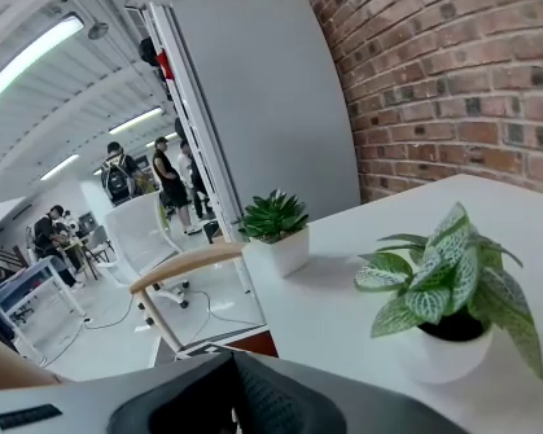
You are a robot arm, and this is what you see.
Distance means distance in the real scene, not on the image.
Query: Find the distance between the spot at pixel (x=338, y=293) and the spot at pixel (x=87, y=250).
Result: Just about 374.6 centimetres.
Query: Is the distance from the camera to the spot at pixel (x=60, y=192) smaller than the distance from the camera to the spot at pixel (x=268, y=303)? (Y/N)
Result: N
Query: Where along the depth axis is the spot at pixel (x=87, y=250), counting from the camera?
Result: Depth: 231.4 centimetres.
